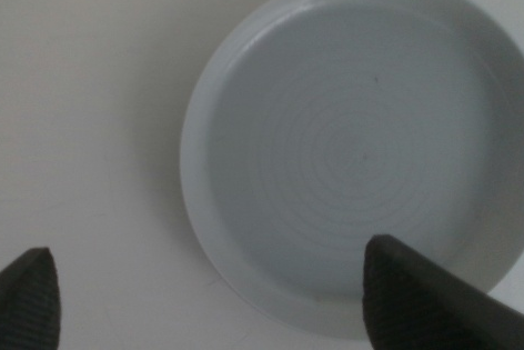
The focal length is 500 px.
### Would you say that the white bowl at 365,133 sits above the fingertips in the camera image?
yes

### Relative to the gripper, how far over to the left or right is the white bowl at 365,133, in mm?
right 84 millimetres

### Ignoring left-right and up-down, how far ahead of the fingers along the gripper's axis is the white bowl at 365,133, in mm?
~149 millimetres

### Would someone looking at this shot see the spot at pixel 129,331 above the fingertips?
no

